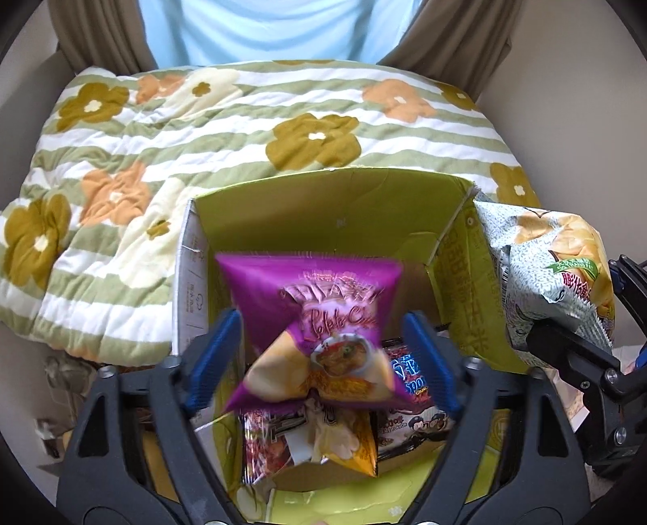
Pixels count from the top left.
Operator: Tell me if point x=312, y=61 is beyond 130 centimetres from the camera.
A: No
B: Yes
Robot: A: No
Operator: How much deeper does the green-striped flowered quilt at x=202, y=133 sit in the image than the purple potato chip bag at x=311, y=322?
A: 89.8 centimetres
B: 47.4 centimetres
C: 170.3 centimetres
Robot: B: 47.4 centimetres
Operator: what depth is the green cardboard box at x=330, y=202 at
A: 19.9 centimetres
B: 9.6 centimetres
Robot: A: 19.9 centimetres
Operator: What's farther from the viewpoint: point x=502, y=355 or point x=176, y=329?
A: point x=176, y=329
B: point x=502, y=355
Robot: B: point x=502, y=355
